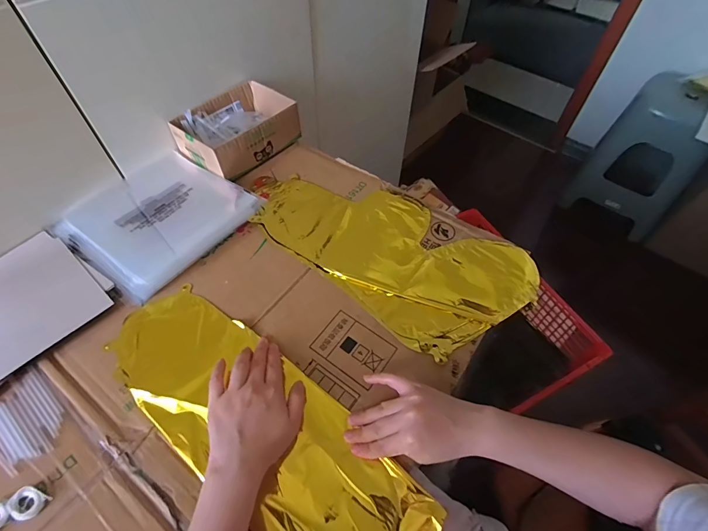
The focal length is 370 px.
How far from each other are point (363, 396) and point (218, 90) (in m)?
0.589

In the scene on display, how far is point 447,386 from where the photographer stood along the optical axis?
441mm

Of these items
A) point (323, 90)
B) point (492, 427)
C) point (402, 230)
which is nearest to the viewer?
point (492, 427)

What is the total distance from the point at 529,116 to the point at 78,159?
7.495ft

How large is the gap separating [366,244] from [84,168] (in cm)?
44.8

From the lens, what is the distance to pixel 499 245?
55.8 cm

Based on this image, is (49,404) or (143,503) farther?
(49,404)

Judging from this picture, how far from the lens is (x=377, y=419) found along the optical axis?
389 mm

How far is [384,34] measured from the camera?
143.4 cm

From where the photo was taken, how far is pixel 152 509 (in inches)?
14.06

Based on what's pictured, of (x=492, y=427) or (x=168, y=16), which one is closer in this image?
(x=492, y=427)

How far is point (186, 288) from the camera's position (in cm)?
50.3

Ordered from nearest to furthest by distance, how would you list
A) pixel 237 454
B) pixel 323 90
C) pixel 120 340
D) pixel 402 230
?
pixel 237 454 < pixel 120 340 < pixel 402 230 < pixel 323 90

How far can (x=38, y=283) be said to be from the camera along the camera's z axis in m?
0.484

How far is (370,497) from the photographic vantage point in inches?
14.39

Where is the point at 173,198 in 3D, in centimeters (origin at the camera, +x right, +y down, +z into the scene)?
(-28.6, -10.6, 58.1)

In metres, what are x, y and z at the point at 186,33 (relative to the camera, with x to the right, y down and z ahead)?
(-0.277, -0.385, 0.607)

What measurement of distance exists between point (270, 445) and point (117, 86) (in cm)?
58.0

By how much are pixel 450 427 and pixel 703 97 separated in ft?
5.884

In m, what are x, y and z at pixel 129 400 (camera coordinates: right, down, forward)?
(-0.252, 0.152, 0.411)

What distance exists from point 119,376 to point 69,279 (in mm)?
163

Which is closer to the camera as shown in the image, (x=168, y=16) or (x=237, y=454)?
(x=237, y=454)

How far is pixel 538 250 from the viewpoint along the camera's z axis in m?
2.050
